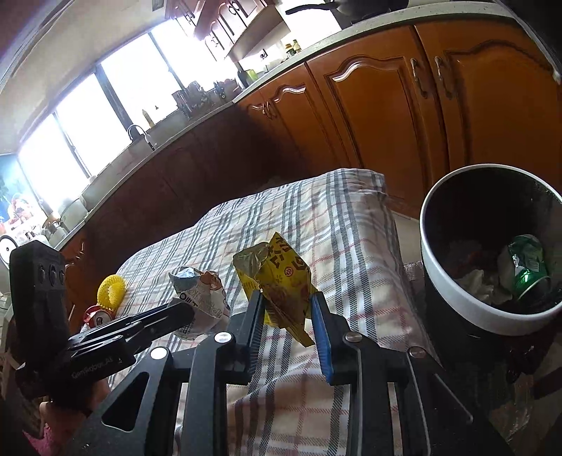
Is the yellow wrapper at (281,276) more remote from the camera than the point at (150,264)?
no
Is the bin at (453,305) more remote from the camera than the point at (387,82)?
no
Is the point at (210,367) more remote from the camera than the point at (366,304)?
no
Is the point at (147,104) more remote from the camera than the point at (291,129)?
yes
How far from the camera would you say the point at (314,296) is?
113 mm
